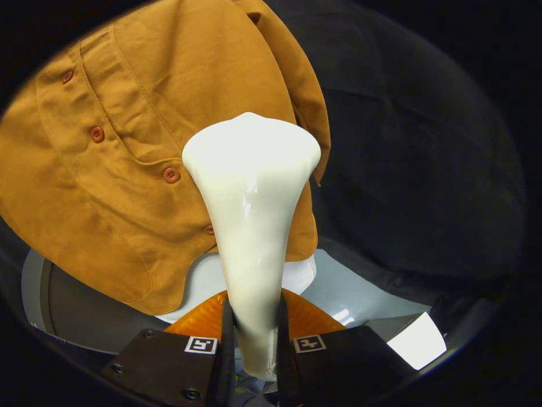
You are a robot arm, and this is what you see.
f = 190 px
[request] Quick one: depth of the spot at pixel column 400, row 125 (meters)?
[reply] About 0.386m.
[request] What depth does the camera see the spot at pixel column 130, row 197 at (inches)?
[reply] About 5.9in.
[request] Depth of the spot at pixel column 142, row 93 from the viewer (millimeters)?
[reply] About 106mm.
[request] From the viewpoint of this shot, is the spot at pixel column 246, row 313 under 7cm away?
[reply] No.
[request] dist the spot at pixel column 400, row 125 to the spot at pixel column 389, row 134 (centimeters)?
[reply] About 5.0cm.
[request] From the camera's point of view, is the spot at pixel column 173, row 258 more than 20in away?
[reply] No.
